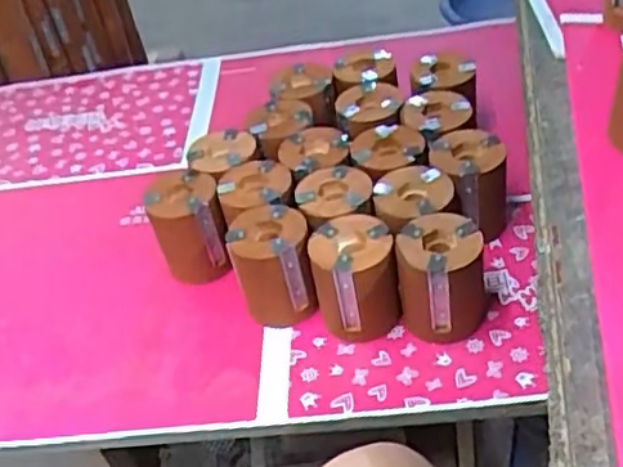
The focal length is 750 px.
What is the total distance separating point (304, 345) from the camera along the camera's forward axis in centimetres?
74.3

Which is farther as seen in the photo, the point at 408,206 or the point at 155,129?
the point at 155,129

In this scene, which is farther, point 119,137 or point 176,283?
point 119,137

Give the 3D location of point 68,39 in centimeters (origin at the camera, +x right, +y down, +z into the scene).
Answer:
(-51.7, -41.4, 165.4)

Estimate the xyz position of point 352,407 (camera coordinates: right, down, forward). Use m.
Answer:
(0.037, 0.158, 0.673)

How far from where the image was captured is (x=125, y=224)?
3.087ft

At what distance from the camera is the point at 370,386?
69.2 centimetres

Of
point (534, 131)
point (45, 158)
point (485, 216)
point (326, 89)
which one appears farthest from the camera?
point (45, 158)

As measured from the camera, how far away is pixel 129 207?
37.49 inches

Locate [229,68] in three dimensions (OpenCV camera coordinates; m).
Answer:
(-0.128, -0.260, 1.210)

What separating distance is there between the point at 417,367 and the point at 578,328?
29.9 centimetres

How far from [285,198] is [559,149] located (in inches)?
12.24

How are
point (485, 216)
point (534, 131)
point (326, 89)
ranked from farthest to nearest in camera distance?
1. point (326, 89)
2. point (485, 216)
3. point (534, 131)

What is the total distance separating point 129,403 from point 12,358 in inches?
5.73

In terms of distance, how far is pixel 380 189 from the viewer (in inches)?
30.10

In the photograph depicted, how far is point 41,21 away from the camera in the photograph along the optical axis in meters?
1.575

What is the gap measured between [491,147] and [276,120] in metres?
0.260

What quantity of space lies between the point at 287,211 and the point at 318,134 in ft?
0.454

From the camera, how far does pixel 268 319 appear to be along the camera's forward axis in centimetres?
76.5

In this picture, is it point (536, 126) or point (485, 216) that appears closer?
point (536, 126)

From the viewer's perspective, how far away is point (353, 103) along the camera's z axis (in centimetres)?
89.4

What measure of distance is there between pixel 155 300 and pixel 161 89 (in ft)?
1.472

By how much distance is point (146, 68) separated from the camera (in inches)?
48.61
